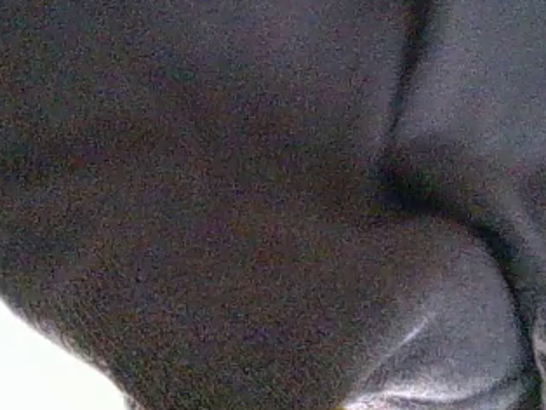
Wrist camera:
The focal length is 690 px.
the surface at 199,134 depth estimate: 114 mm
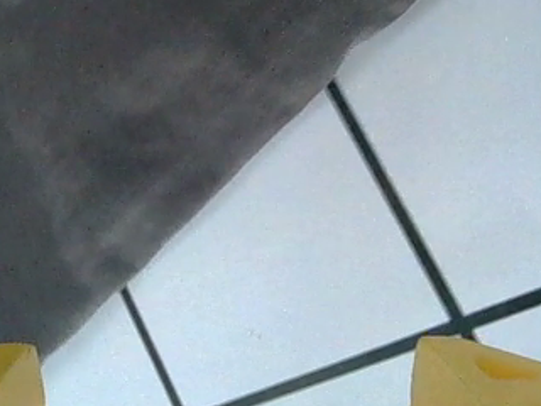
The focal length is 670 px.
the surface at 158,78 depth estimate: 211 mm
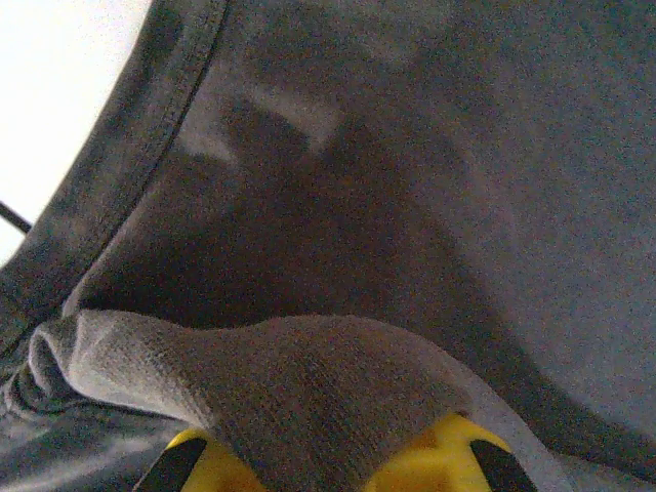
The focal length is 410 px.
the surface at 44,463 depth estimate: 140 mm
